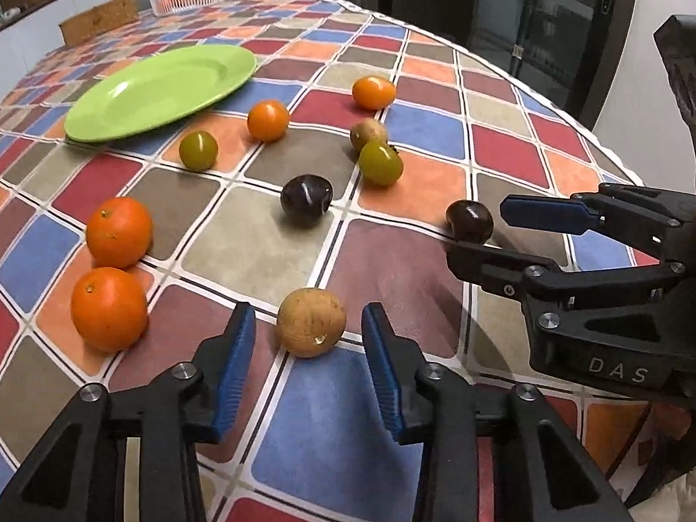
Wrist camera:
> Quick one: is the brown fruit at (310, 318) under 4 centimeters wide? Write 1 for yes and 0 for no.
1
> Of the two, the dark fruit at (470, 221) and the green plate, which is closest to the camera?
dark fruit
> From the camera's point of view, which is nearer: the brown fruit at (310, 318) or the wicker box at (79, 29)?
brown fruit
